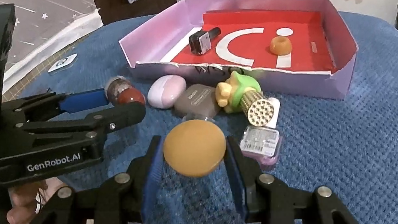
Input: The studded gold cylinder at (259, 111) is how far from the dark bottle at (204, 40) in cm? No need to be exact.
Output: 20 cm.
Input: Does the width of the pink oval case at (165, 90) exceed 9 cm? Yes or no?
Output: No.
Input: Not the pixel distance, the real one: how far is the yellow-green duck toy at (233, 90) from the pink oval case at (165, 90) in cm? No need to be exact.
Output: 9 cm.
